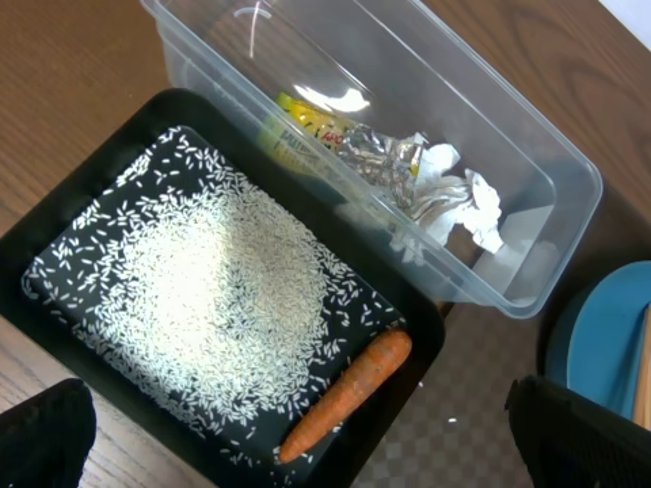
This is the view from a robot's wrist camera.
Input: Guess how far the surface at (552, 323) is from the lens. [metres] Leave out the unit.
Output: 0.408
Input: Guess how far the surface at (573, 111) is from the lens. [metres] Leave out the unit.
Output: 0.459
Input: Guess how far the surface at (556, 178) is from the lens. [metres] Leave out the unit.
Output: 0.339
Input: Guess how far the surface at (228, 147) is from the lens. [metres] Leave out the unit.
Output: 0.329
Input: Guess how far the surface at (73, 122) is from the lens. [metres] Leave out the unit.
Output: 0.308
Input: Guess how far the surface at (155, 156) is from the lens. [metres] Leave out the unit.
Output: 0.321
